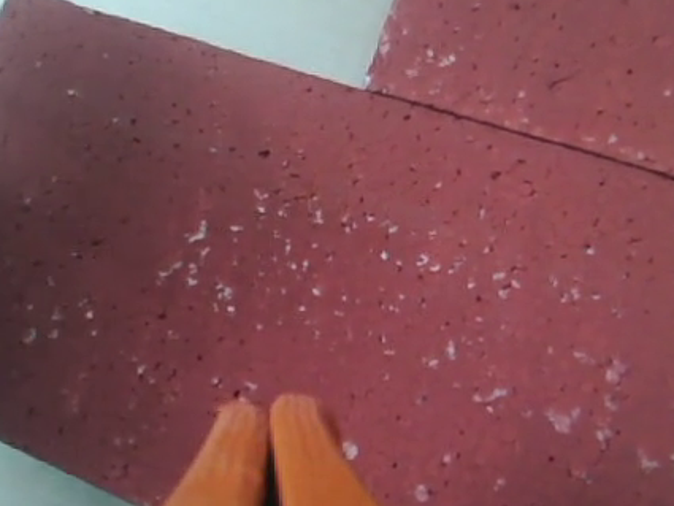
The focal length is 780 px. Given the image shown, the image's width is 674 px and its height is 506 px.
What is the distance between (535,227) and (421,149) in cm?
3.3

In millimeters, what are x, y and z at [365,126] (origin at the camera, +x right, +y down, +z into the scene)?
(7, -32, 200)

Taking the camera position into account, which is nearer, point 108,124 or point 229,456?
point 229,456

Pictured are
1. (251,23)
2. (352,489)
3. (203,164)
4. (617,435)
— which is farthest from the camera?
(251,23)

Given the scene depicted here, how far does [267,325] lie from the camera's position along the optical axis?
0.19 m

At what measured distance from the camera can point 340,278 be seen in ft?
0.64

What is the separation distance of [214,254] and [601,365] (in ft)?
0.31

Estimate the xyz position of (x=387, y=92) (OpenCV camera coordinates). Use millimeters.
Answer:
(13, -41, 201)

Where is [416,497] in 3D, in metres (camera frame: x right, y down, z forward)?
(0.018, 0.056, 0.183)

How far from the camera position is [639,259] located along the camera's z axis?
186mm

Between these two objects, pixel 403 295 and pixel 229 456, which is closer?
pixel 229 456

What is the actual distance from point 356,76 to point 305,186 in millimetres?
70

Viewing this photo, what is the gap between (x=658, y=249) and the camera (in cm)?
18.6

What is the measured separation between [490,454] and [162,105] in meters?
0.12

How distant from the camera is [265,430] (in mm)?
104

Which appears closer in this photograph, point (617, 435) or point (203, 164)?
point (617, 435)

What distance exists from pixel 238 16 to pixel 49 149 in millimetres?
87

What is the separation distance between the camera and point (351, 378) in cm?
19.0

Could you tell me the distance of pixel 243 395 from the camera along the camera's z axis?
0.630 ft

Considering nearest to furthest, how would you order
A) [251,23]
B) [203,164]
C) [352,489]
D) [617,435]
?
[352,489], [617,435], [203,164], [251,23]

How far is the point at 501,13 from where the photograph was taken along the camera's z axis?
201 mm

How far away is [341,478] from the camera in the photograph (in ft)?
0.30

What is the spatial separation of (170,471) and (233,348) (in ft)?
0.11
